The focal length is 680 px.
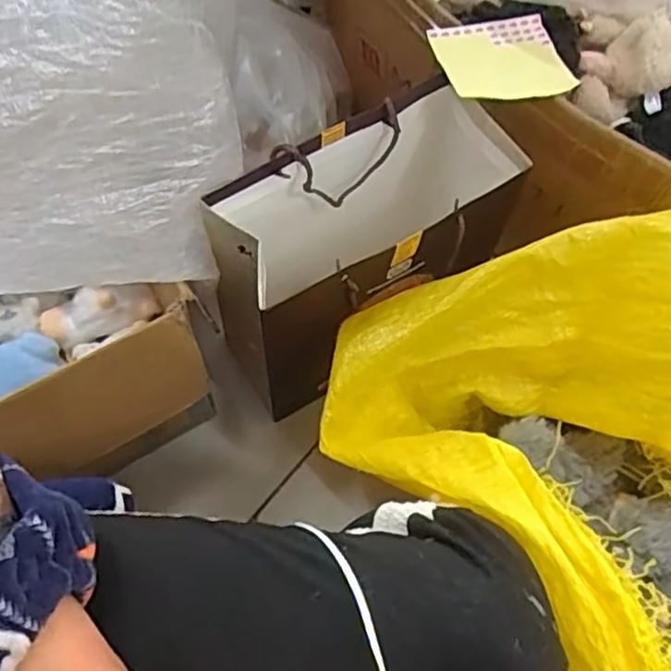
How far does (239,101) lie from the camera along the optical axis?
0.72 meters

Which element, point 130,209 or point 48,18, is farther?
point 130,209

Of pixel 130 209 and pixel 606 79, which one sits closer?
pixel 130 209

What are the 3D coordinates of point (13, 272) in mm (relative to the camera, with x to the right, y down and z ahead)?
(-196, -38, 413)

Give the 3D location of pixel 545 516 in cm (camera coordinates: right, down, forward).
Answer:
(14.4, 12.4, 46.5)

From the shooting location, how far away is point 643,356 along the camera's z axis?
22.05 inches

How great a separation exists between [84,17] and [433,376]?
405mm

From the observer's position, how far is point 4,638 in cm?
24.4

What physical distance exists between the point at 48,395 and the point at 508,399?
40.4 centimetres

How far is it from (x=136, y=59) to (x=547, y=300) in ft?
1.29

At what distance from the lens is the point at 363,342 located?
1.907ft

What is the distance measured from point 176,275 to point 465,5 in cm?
44.8

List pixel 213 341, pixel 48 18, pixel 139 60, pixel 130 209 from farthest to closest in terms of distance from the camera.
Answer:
pixel 213 341 > pixel 130 209 > pixel 139 60 > pixel 48 18

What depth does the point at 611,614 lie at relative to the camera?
42.2cm

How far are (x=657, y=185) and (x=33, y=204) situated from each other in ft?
1.73

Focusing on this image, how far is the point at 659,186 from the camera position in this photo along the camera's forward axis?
0.62 m

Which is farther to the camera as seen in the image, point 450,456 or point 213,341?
point 213,341

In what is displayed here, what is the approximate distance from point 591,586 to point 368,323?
0.27m

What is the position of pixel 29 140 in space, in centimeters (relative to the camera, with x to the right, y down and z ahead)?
(-16.4, -10.4, 36.3)

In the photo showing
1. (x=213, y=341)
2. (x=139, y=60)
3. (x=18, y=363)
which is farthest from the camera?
(x=213, y=341)

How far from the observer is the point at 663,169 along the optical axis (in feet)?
2.01

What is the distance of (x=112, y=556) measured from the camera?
0.34 meters

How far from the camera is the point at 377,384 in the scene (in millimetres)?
598
